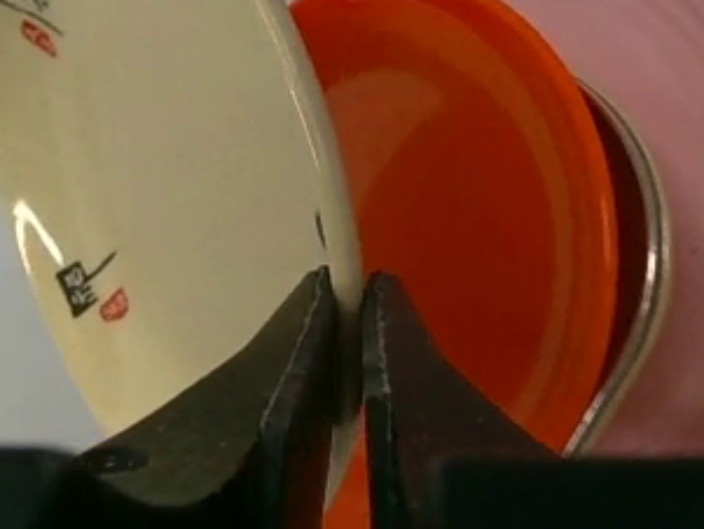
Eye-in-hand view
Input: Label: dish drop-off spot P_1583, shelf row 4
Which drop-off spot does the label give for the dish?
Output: Spot P_1583
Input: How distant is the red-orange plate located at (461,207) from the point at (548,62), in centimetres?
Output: 4.1 centimeters
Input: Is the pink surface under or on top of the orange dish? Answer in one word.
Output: Under
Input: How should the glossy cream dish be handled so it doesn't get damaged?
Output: Hold it firmly but gently by the rim, and set it down softly so it doesn't chip.
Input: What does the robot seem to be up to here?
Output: It seems to be gripping a cream-coloured dish by its rim to move it.
